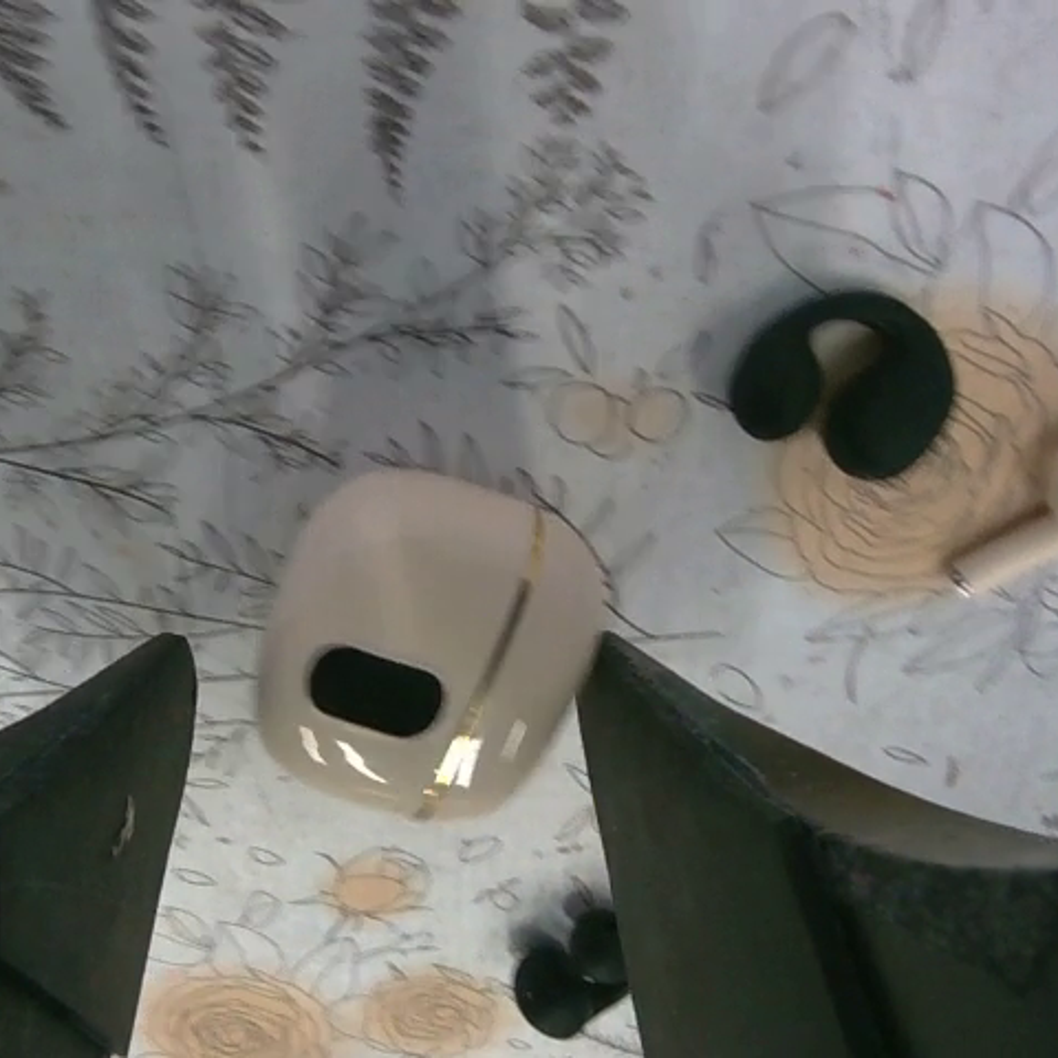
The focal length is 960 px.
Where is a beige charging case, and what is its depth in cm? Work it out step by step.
Location: (437, 611)
Endpoints: (374, 805), (480, 487)
Size in pixels = √((480 − 374)² + (805 − 487)²) = 335 px
Actual size ≈ 4.9 cm
Distance from the camera = focal length × actual size / size in pixels = 960 × 4.9 / 335 = 14.0 cm
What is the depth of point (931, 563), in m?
0.141
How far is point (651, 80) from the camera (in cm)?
11.4
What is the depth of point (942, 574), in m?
0.142
